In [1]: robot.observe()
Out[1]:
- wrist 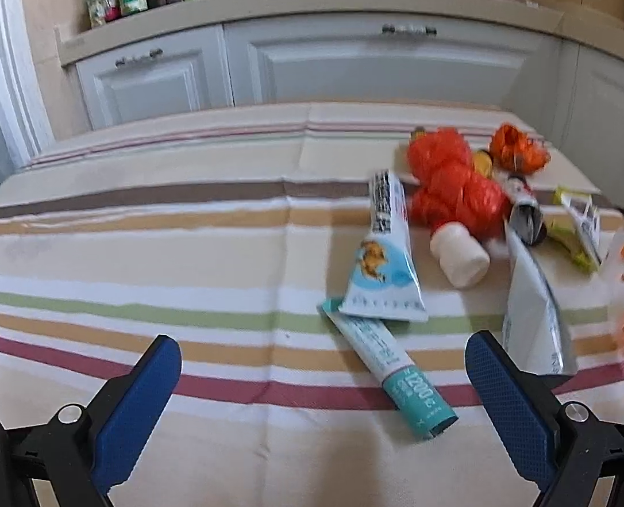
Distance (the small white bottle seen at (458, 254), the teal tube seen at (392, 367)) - 75 mm
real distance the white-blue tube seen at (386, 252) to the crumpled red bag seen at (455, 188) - 67 mm
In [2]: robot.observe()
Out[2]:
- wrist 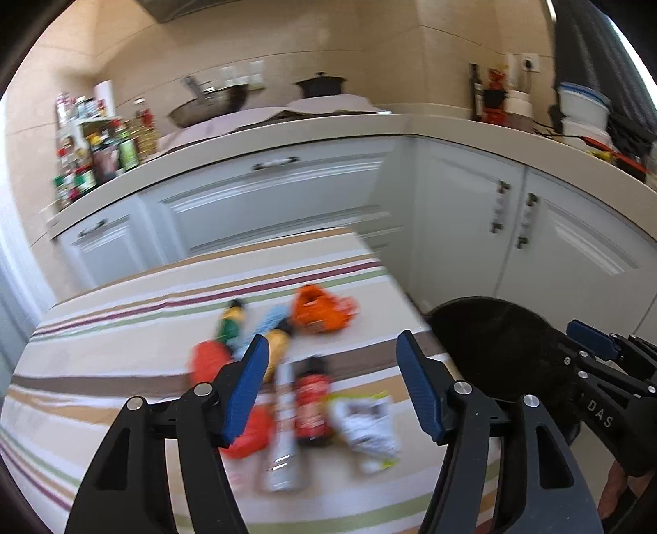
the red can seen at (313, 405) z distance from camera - 155 mm
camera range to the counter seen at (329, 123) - 567 mm
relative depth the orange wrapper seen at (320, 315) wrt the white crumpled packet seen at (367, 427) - 87 mm
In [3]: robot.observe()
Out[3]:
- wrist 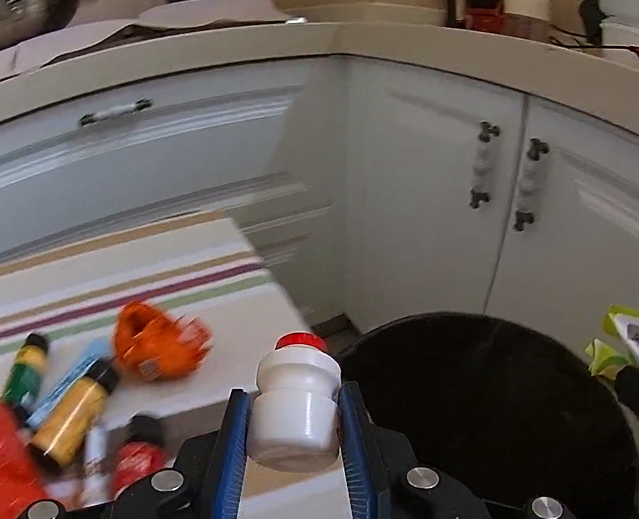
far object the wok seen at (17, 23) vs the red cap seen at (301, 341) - The wok
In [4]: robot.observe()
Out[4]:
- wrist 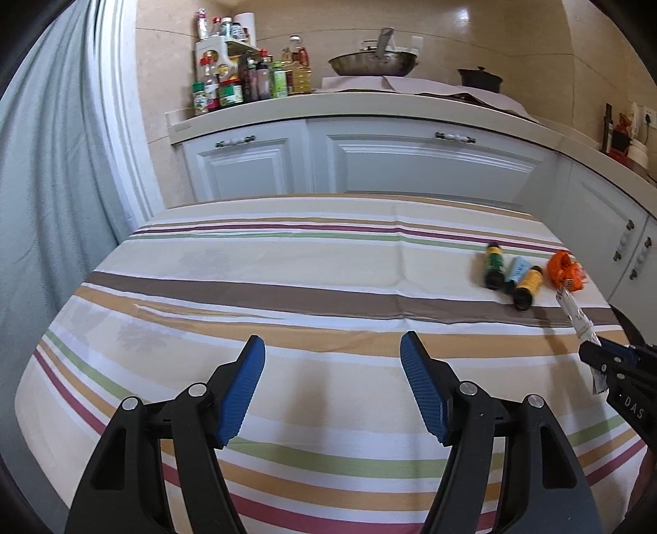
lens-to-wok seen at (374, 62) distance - 568 mm
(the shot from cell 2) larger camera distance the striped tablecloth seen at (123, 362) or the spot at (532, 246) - The spot at (532, 246)
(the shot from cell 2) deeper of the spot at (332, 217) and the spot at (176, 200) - The spot at (332, 217)
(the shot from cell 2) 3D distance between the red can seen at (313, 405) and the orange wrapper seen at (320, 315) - 84 mm
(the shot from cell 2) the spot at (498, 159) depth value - 402 mm
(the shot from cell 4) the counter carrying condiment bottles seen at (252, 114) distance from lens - 539 mm
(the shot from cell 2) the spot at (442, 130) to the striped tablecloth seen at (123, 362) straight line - 764 mm
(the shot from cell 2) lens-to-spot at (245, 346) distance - 215 mm
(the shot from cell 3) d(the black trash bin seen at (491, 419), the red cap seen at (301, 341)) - 339 mm
